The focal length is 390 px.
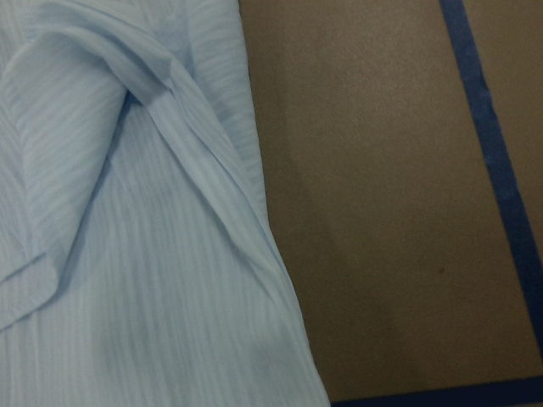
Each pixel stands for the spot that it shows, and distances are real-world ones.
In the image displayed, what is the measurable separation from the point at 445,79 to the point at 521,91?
3.3 centimetres

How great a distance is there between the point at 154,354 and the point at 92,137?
0.11 meters

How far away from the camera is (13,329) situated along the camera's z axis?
20.1 centimetres

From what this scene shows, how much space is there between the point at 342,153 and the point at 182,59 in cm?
9.6

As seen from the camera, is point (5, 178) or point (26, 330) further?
point (5, 178)

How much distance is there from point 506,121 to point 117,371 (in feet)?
0.69

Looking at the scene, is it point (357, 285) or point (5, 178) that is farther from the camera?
point (5, 178)

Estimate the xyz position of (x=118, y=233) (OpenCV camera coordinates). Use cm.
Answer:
(-7.8, 1.6, 19.8)

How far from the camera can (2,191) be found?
218mm

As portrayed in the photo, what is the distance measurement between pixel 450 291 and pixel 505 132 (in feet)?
0.24

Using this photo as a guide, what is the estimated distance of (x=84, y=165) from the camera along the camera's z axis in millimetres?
204

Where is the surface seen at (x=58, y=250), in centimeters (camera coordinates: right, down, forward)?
(-11.1, 2.5, 20.3)

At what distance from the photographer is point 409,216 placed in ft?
0.57

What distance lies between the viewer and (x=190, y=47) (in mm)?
193

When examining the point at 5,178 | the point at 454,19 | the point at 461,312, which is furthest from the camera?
the point at 5,178

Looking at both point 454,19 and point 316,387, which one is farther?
point 454,19

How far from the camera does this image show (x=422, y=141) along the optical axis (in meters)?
0.18

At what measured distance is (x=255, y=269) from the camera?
17.2cm

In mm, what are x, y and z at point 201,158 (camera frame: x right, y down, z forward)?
(-34, -21, 188)

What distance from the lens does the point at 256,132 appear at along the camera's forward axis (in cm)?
18.8

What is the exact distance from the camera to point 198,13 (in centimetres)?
19.1

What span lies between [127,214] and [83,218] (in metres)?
0.03

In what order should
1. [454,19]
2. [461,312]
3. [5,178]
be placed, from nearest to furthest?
[461,312] → [454,19] → [5,178]
